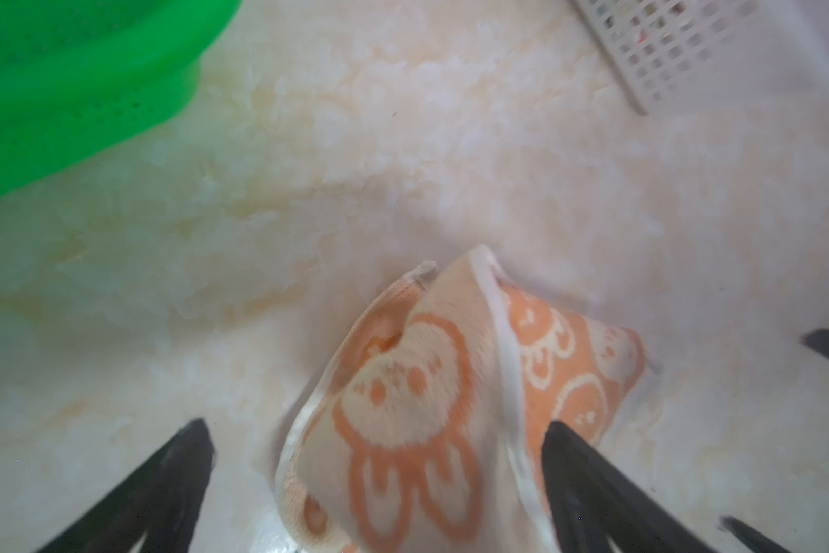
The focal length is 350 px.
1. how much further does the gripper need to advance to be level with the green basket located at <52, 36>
Approximately 143 mm.
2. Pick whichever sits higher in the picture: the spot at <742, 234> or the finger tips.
The spot at <742, 234> is higher in the picture.
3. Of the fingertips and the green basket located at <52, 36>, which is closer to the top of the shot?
The green basket located at <52, 36> is nearer the top of the shot than the fingertips.
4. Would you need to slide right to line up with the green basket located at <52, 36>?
Nope
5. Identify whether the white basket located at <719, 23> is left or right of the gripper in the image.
Right, I think.
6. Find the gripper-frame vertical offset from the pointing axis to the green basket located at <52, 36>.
It's 97 mm up.
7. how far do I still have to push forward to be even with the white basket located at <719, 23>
About 167 mm along the axis.
